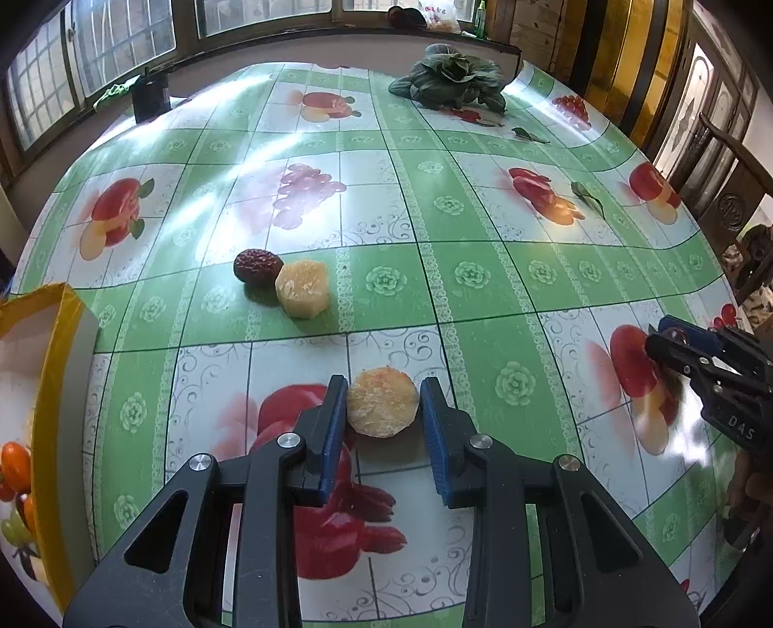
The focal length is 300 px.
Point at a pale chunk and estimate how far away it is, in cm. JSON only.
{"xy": [302, 286], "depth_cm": 13.6}
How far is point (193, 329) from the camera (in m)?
0.142
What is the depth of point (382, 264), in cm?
17.0
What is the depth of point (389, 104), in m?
0.337
